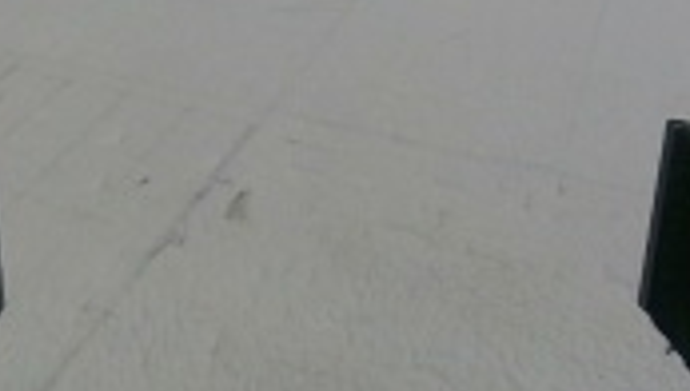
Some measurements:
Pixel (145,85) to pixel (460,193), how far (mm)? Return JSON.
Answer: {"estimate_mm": 93}
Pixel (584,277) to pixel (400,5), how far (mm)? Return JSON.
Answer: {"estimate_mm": 124}
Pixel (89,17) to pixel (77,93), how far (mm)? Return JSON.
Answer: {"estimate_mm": 46}
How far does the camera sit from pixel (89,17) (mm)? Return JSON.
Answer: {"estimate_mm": 269}
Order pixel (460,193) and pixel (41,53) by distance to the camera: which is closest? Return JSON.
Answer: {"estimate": "pixel (460,193)"}
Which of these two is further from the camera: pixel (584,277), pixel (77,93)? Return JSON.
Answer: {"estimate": "pixel (77,93)"}
